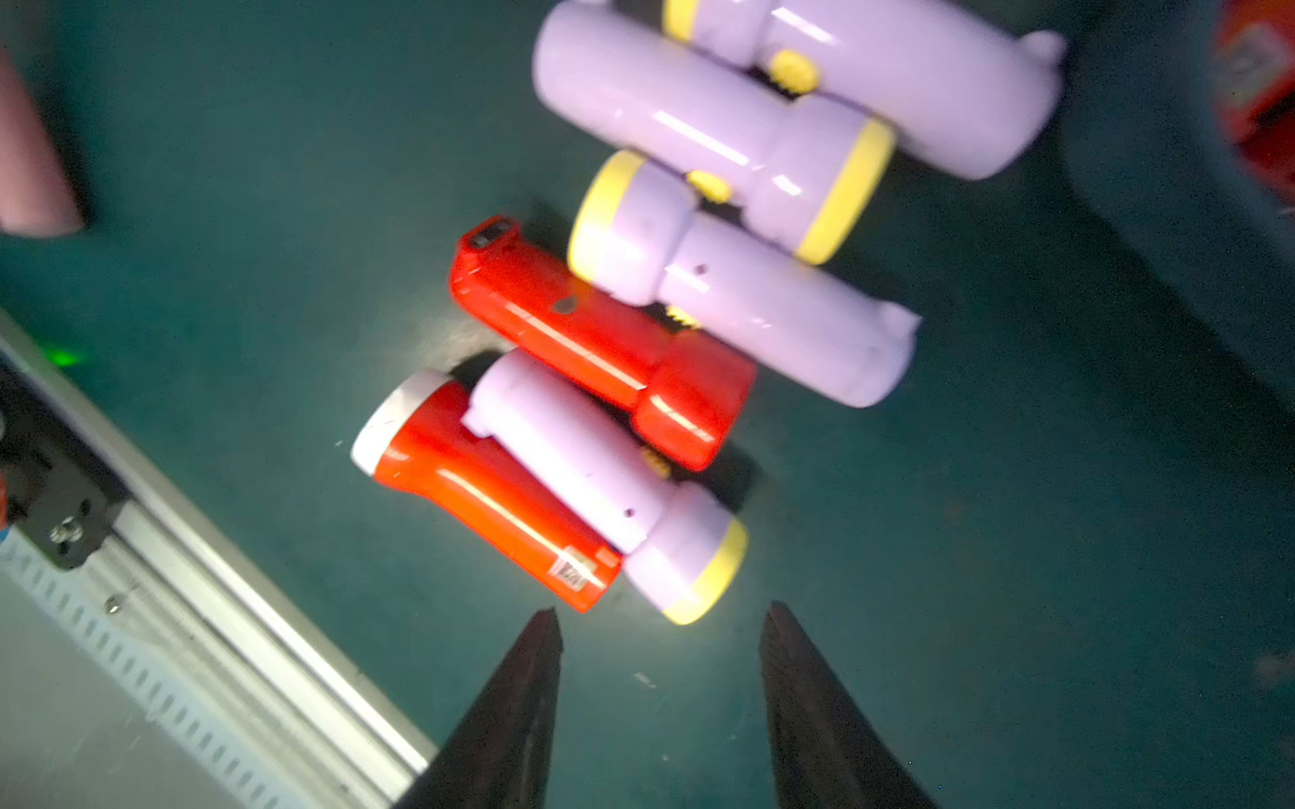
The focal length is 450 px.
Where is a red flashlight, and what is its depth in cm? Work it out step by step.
Pixel: (680, 380)
Opposite edges: (455, 258), (733, 423)
Span in the image = √((733 − 455)² + (423 − 258)²) = 323 px
Actual span ≈ 11.9 cm
Depth = focal length × actual span / span in the image = 450 × 11.9 / 323 = 16.6 cm
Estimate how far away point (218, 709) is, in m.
0.278
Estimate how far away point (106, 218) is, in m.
0.234
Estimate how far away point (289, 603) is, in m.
0.259
